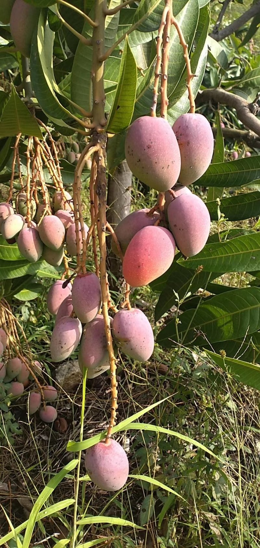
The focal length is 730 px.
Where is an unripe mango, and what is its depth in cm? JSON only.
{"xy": [153, 153], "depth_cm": 97.5}
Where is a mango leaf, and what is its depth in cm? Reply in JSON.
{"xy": [124, 93], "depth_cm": 111.4}
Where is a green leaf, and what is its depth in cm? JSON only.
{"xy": [115, 429], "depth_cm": 114.0}
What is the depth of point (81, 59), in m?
1.255
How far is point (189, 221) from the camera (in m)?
1.016
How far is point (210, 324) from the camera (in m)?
1.685
